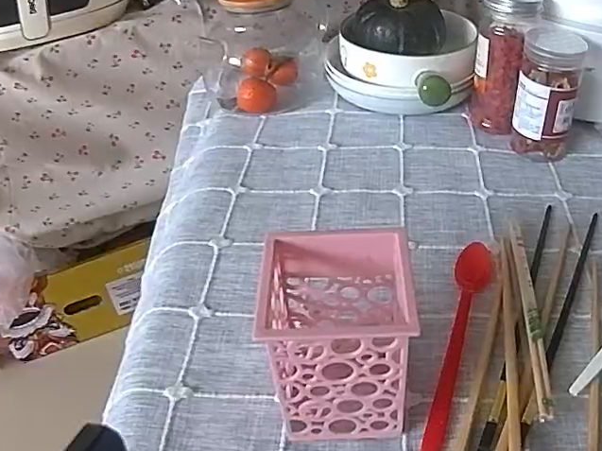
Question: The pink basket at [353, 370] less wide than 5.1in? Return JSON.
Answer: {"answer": true}

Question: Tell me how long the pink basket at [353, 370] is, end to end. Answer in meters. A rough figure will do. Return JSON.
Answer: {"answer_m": 0.12}

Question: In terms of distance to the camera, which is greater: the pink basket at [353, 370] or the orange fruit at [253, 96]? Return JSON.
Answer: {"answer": "orange fruit"}

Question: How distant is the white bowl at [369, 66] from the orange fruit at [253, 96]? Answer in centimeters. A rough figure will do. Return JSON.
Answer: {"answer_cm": 13}

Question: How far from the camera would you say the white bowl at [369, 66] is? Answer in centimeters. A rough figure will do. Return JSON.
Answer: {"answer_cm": 55}

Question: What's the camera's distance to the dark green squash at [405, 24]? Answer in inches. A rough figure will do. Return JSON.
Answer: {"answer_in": 22}

